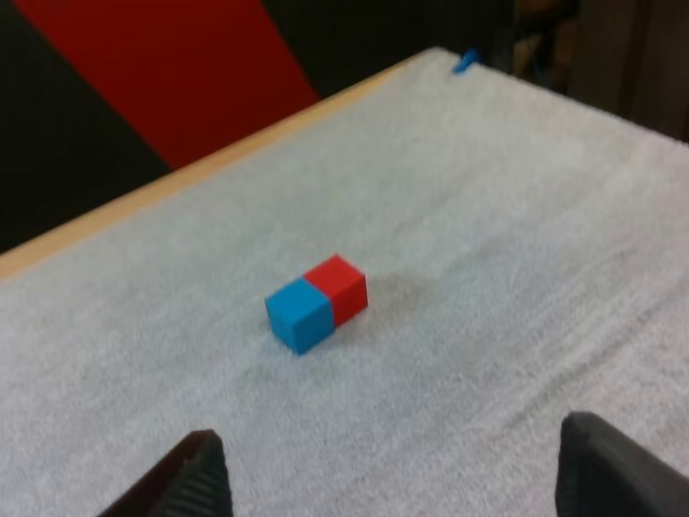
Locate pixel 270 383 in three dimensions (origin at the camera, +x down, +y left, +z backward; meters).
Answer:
(0.087, 0.067, -0.500)

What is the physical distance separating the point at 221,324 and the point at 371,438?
172mm

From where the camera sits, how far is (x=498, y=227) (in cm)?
60.6

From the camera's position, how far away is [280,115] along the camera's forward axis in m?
1.126

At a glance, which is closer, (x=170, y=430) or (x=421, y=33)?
(x=170, y=430)

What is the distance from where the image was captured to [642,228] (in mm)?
587

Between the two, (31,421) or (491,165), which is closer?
(31,421)

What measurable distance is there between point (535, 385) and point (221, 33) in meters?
0.740

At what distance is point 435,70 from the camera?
839 mm

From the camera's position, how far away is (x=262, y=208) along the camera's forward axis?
2.168 feet

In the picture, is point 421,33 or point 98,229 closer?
point 98,229

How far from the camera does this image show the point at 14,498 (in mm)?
451

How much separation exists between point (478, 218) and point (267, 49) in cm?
57.8

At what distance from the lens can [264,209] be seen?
0.661 metres

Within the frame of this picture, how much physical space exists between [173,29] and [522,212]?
1.932ft

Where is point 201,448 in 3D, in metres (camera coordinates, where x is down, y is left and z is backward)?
(0.025, 0.022, -0.092)

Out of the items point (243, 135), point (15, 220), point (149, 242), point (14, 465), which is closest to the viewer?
point (14, 465)

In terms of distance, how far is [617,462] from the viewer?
8.2cm

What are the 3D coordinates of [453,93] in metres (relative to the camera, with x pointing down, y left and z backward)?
(-0.214, -0.115, -0.794)

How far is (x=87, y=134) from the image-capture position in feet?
3.035

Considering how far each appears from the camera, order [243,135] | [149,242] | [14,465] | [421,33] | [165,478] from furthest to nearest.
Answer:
[421,33] → [243,135] → [149,242] → [14,465] → [165,478]

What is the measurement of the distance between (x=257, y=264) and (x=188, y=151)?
515 millimetres

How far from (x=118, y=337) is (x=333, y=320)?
0.601 feet
